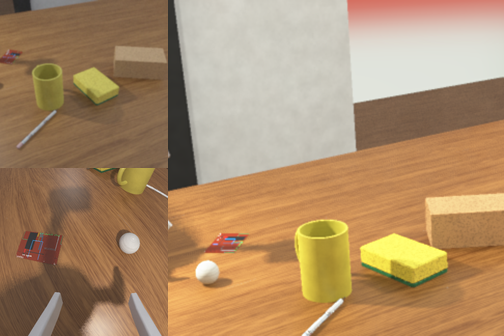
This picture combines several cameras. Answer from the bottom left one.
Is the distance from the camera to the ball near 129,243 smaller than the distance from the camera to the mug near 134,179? yes
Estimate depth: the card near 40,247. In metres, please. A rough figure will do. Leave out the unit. 0.19
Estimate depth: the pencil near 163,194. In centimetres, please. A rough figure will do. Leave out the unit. 23
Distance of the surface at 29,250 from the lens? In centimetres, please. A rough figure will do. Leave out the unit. 19
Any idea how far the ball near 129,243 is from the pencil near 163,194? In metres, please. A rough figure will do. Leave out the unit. 0.23
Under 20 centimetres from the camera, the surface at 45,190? no
